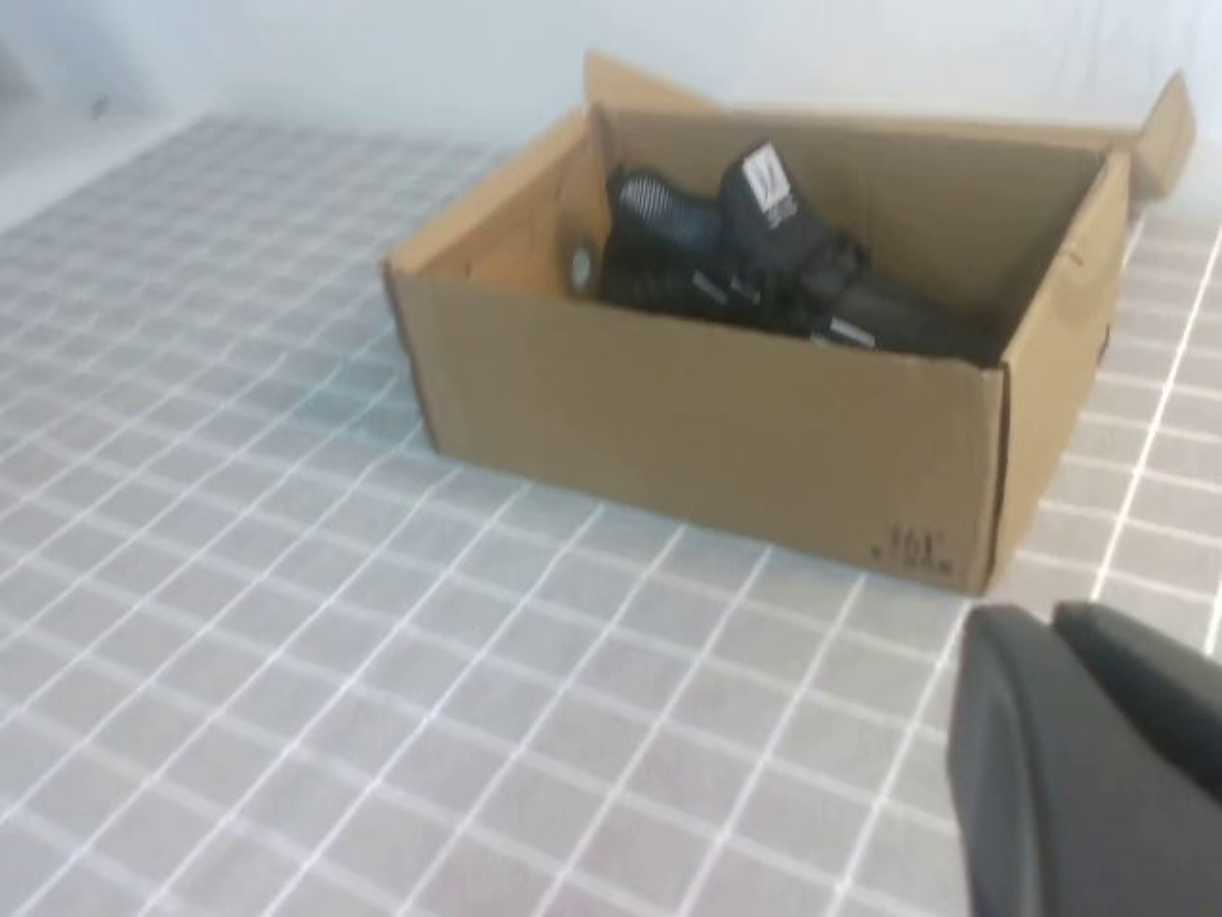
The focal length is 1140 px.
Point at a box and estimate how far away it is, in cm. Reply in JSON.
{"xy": [905, 467], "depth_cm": 49.3}
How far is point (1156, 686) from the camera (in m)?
0.086
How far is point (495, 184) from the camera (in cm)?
66.5
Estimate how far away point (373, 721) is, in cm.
52.0
